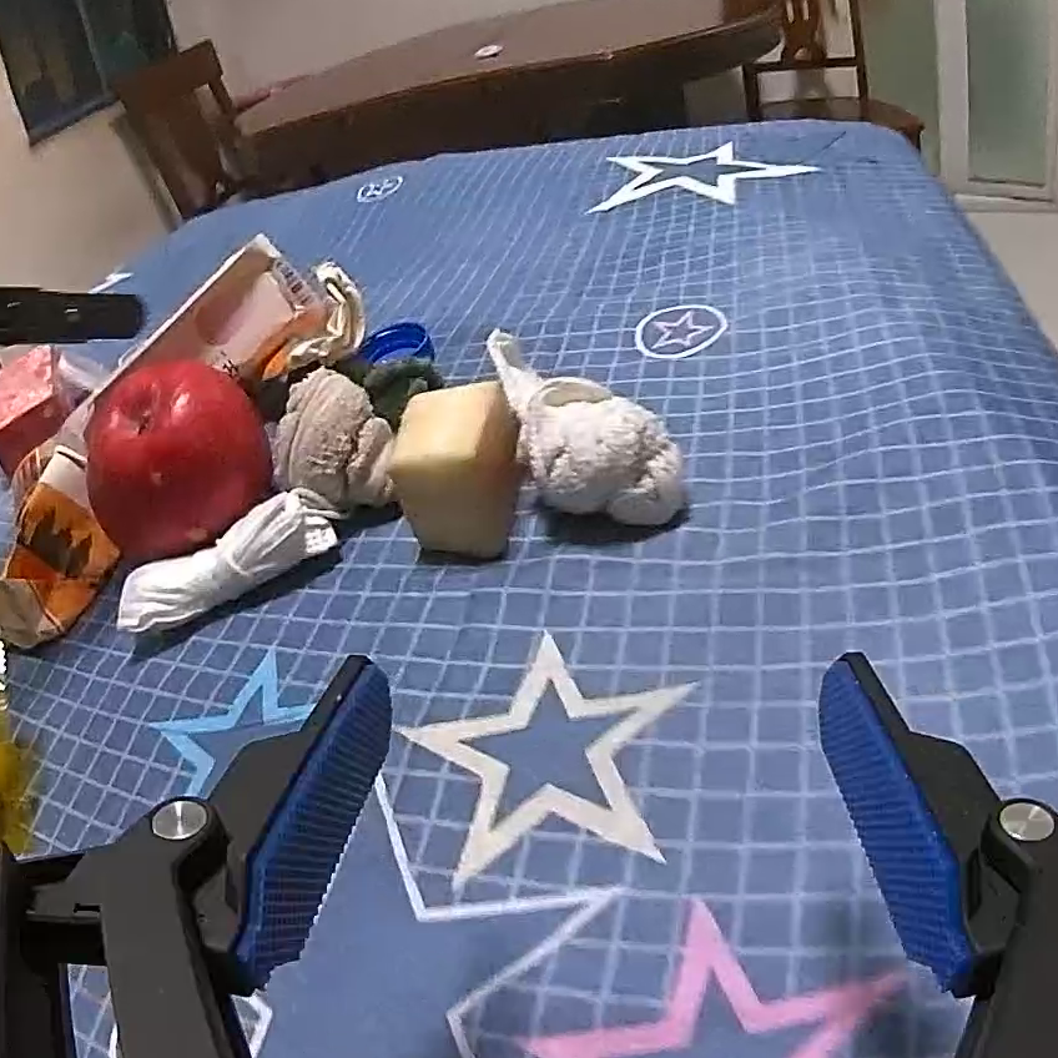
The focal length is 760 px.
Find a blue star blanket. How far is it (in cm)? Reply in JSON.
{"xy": [857, 416], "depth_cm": 25.6}
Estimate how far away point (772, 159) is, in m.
0.488
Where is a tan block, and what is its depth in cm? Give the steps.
Position in the image: (458, 465)
Edges: (446, 387), (466, 561)
Size in the image = √((466 - 446)² + (561 - 387)²) = 175 px
True size ≈ 5.4 cm
Distance = focal length · true size / size in the image = 760 · 5.4 / 175 = 23.5 cm
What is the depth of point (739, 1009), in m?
0.120
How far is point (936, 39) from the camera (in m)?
1.869
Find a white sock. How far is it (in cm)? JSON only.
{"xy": [221, 572], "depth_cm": 23.4}
